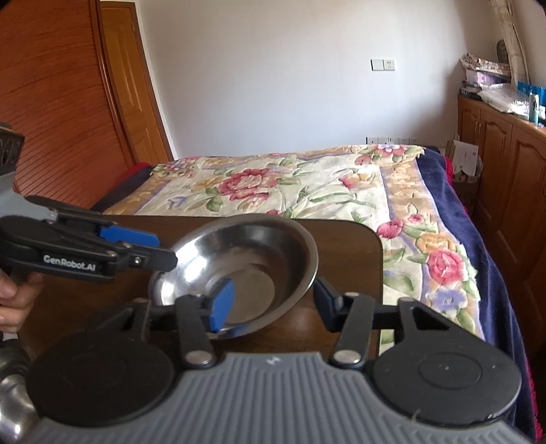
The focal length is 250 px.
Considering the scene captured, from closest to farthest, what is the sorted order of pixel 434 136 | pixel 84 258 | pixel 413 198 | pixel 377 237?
1. pixel 84 258
2. pixel 377 237
3. pixel 413 198
4. pixel 434 136

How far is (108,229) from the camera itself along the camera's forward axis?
179mm

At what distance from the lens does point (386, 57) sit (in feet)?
4.368

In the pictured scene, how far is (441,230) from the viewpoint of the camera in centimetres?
58.2

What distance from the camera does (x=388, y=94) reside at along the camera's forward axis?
1.489 m

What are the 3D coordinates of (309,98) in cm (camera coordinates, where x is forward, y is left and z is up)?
(168.5, -24.8, 92.8)

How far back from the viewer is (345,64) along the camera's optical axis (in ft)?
4.781

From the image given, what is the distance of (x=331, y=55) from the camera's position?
144.5 cm

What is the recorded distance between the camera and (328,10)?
1239 mm

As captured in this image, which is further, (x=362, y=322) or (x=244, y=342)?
(x=244, y=342)

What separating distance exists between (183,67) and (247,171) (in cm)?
141.3

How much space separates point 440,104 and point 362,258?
184.4 cm

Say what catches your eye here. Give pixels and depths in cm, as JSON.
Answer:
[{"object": "floral blanket", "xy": [307, 184], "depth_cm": 93.2}]

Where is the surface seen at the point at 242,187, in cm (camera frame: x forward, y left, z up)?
(101.4, 13.5, 15.5)

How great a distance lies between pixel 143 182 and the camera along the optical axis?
45.79 inches

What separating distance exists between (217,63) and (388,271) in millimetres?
1936

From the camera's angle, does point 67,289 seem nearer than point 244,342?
No

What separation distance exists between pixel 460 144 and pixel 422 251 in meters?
1.261
